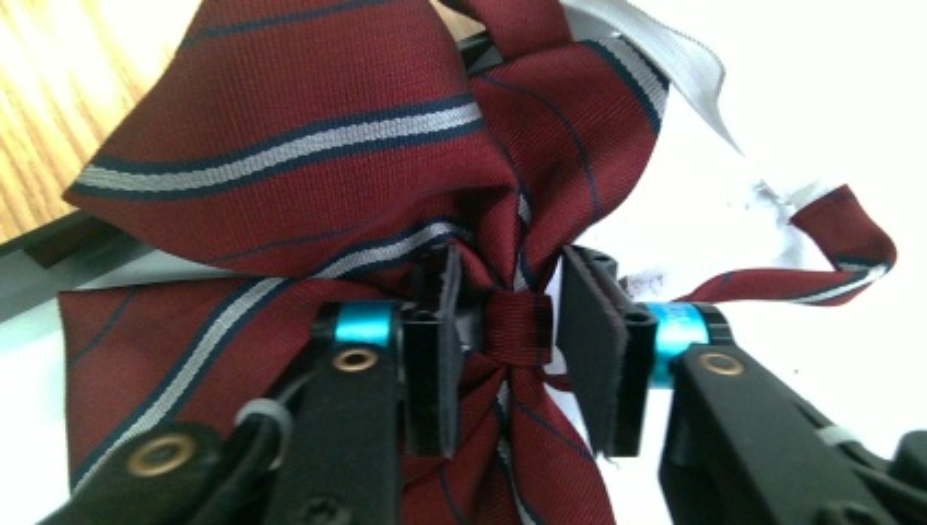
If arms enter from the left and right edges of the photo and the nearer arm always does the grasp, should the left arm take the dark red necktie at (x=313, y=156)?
yes
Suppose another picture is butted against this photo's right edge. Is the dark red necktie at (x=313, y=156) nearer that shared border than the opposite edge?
no
